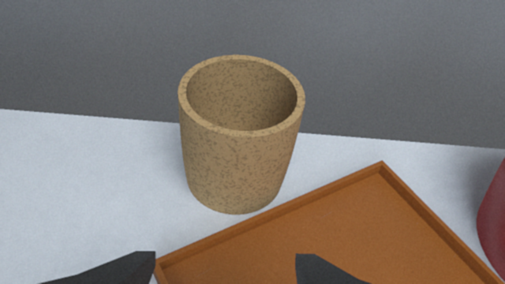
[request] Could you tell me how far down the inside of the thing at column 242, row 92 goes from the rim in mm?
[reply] Around 64 mm.
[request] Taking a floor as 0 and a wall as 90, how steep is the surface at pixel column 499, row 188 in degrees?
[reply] Around 85°.
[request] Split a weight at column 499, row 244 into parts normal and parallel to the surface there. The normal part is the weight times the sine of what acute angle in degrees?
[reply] Around 7°.
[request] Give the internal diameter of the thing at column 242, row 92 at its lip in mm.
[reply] Around 59 mm.
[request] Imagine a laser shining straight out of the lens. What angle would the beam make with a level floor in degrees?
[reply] Around 45°.
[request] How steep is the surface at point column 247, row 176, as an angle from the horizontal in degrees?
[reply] Around 88°.
